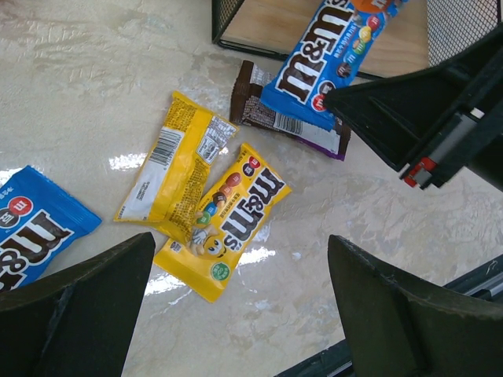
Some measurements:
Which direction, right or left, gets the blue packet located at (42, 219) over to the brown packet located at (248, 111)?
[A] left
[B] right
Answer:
B
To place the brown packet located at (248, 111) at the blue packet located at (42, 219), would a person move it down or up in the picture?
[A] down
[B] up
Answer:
A
